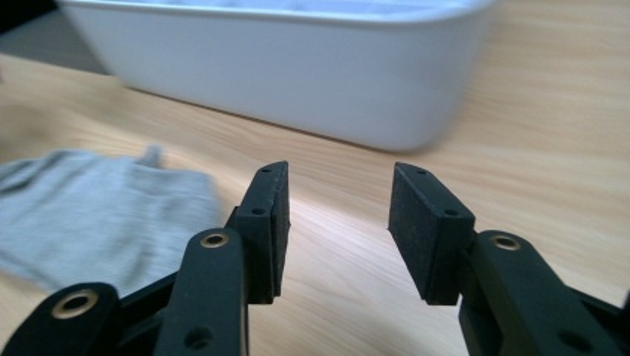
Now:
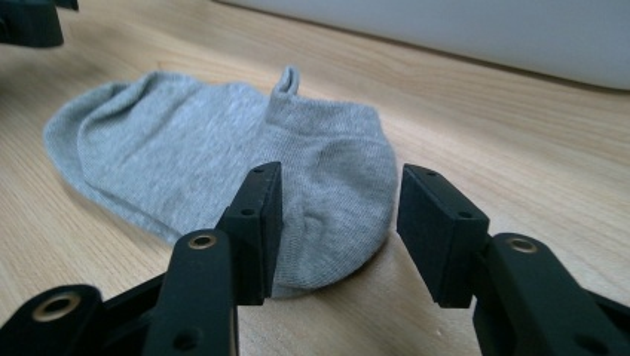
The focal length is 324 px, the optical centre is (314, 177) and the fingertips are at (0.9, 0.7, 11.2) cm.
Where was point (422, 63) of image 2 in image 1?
[272, 135]
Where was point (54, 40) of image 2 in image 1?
out of view
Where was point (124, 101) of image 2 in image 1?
[26, 174]
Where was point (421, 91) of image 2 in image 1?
[265, 157]
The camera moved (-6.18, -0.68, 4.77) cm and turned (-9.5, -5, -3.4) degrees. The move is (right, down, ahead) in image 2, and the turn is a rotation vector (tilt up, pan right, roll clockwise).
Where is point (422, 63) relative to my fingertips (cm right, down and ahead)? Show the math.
In image 1: (272, 135)
Lens distortion: small
Without the rotation = (272, 135) rotated by (9.5, 5, 3.4) degrees = (304, 77)
Parallax in x = 304 - 422 = -118 px
Pixels from centre = 304 - 314 = -10 px
Depth = (focal length · move right - pixels from centre · move ahead) / parallax = (324 · (-6.18) - (-10) · 4.77) / (-118) = (-2002.32 - (-47.7)) / (-118) = -1954.62 / (-118) = 16.6 cm
Right of the camera = (x - centre x) · depth / focal length = (422 - 314) · 16.6 / 324 = 5.5 cm
Down from the camera = (y - centre y) · depth / focal length = (63 - 177) · 16.6 / 324 = -5.8 cm
From the fingertips = (right, down, depth) - fingertips = (5.5, -5.8, 16.6) - (0.9, 0.7, 11.2) = (4.6, -6.5, 5.4) cm
Between the fingers? no
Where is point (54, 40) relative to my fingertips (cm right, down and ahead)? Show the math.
In image 1: out of view, so can't triangulate
Depth ≈ 16.6 cm
Right of the camera ≈ -13.5 cm
Down from the camera ≈ -7.1 cm
From the fingertips = (right, down, depth) - fingertips = (-13.5, -7.1, 16.6) - (0.9, 0.7, 11.2) = (-14.4, -7.8, 5.4) cm
Between the fingers? no
